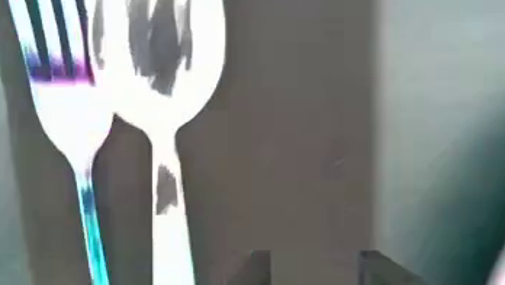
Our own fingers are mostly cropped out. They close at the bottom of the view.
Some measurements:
Query: Are my fingertips within 6 centimetres of the teal-handled fork at [79, 115]?
Result: no
Query: Question for the scene: gripper goes 13 centimetres ahead in its facing direction — is the spoon at [160, 47] still beyond it?
Result: no
Query: Should you shift left or right to be lined up with the spoon at [160, 47]?
Result: left
